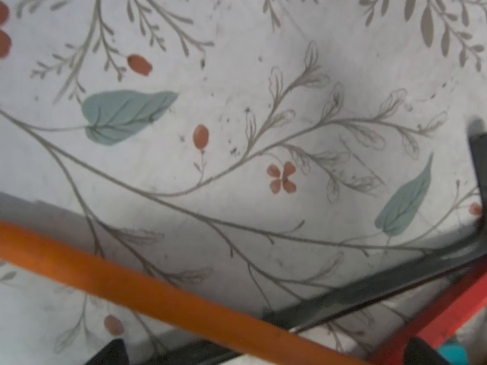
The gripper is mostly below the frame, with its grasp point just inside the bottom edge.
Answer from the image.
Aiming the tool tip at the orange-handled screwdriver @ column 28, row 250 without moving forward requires 7.5 cm left and 3.3 cm up.
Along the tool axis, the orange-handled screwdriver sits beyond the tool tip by 1.3 cm.
